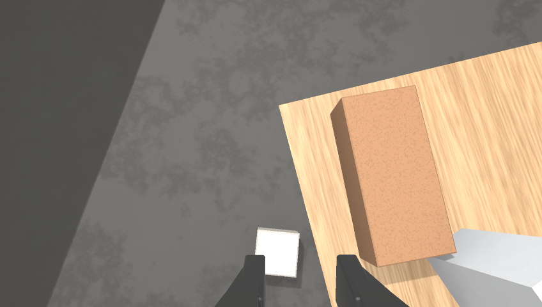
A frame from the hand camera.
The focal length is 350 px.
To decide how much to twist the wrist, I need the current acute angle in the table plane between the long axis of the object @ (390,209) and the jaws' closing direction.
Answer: 80°
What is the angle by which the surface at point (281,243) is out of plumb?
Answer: 90°
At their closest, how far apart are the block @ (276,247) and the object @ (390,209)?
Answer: 4.0 centimetres
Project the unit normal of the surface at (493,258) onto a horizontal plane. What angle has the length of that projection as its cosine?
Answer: 0°
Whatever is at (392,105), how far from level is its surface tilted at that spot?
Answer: 0°
